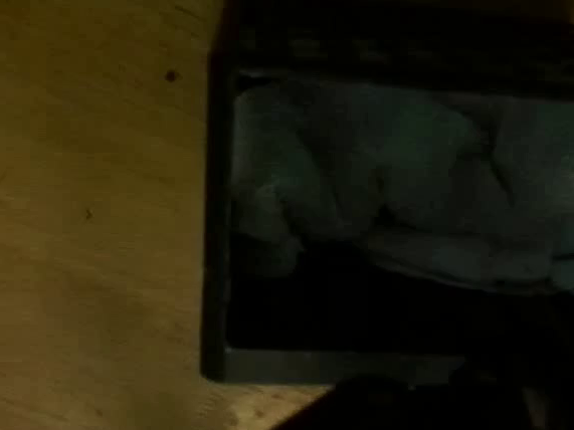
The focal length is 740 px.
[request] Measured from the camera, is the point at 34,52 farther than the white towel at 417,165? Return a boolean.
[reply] True
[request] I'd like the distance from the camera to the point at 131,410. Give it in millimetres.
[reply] 346
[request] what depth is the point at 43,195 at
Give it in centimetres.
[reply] 30.3
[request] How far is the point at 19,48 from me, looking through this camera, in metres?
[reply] 0.281
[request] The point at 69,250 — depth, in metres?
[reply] 0.313
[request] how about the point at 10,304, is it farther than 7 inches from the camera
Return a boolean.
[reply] True
